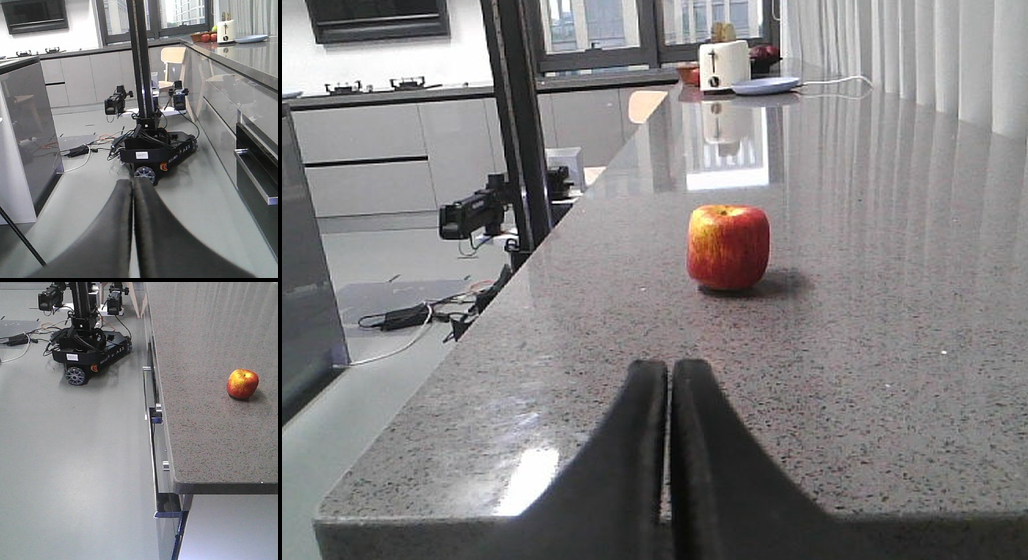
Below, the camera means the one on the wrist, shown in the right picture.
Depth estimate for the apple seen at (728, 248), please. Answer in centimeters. It's 50.2cm away.
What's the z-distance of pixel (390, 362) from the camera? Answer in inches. I'd say 96.6in.
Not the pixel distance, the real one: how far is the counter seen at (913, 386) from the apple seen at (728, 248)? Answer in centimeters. Straight line: 17.7cm.
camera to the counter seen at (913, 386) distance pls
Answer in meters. 0.375m or so.
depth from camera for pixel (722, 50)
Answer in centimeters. Close to 211.3cm.
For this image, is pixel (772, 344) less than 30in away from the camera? Yes.
